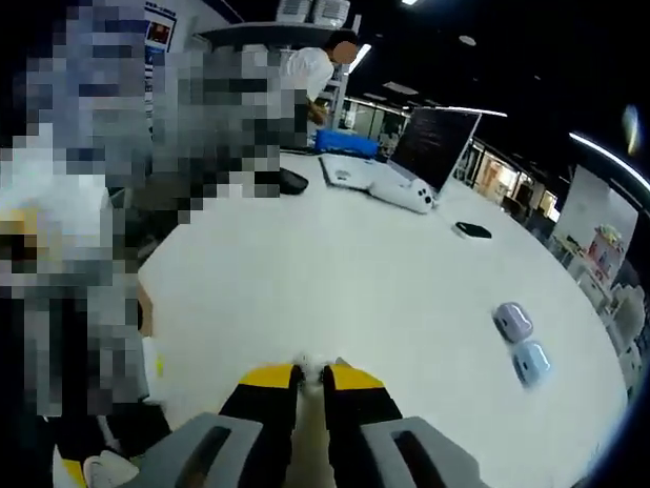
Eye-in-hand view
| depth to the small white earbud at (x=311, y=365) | 5in |
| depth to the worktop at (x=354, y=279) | 8in |
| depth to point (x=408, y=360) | 5in |
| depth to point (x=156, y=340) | 4in |
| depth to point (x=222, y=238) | 9in |
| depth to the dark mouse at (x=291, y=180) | 13in |
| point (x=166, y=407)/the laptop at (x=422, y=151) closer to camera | Point (x=166, y=407) |
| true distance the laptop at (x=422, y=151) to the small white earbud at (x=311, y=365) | 23in |
